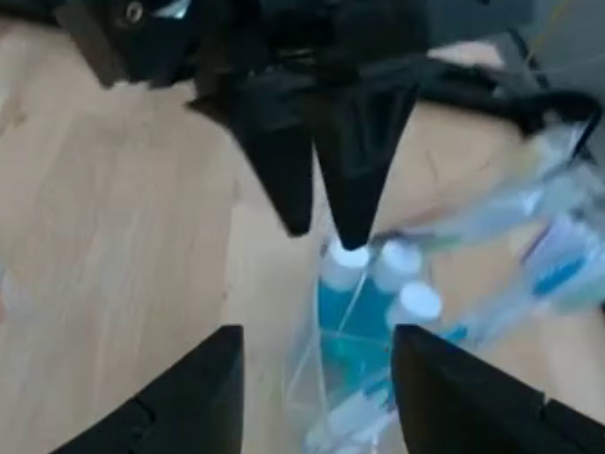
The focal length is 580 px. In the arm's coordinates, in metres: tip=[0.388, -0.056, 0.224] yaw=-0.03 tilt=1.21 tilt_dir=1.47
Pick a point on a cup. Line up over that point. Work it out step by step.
Cup: at (367, 353)
Going straight down, the gripper lands: below the image
Offset right in the image ≈ 0.074 m
Offset up in the image ≈ 0.121 m
Image right, in the arm's axes = (cos(yaw), sin(yaw)) = (cos(-0.03), sin(-0.03)) = (1.000, -0.030)
Image up, in the arm's axes = (-sin(yaw), cos(yaw)) = (0.030, 1.000)
Move = offset right × image right + offset up × image up = 0.074 × (1.000, -0.030) + 0.121 × (0.030, 1.000) = (0.078, 0.119) m
New position = tip + move = (0.388, -0.056) + (0.078, 0.119) = (0.466, 0.063) m
Length of the move = √(0.078² + 0.119²) = 0.142 m
Lined up before moving (within 0.02 m)? 0.142 ≥ 0.02, so no
